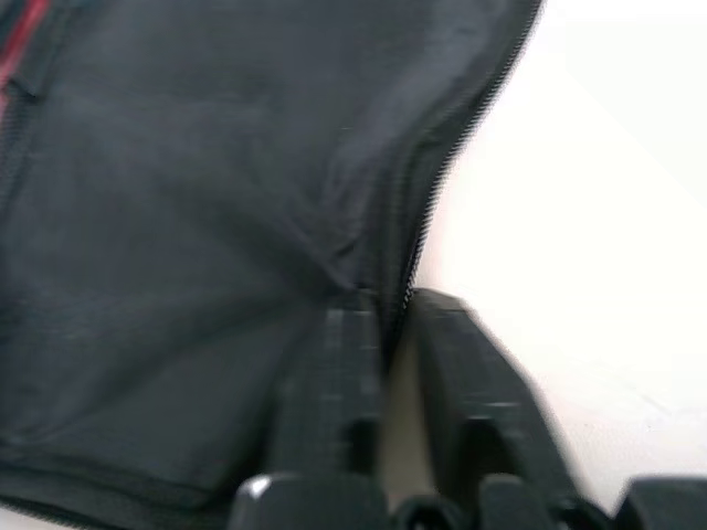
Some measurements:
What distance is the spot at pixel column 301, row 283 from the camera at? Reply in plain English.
Somewhere near 0.102 metres.
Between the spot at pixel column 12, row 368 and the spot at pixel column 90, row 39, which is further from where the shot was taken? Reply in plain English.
I think the spot at pixel column 90, row 39.
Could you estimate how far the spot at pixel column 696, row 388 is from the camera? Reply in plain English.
I'd estimate 0.085 metres.
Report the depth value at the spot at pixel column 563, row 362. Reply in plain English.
The depth is 0.092 metres.
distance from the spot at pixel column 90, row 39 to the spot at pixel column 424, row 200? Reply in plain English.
They're about 0.136 metres apart.
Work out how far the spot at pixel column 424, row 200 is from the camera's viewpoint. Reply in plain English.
Around 0.098 metres.
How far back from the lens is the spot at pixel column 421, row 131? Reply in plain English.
0.103 metres from the camera.
